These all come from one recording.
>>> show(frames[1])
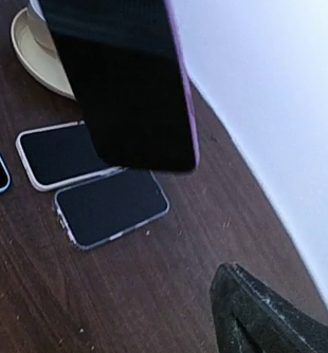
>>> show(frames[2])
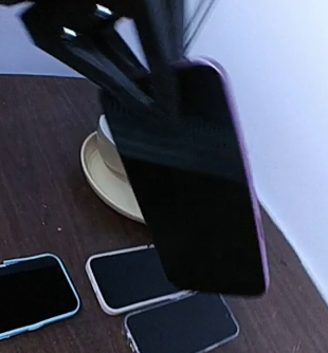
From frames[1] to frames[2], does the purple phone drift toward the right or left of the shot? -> right
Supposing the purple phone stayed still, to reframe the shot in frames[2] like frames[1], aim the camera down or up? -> down
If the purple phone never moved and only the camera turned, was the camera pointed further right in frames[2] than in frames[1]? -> no
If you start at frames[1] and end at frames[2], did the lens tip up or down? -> up
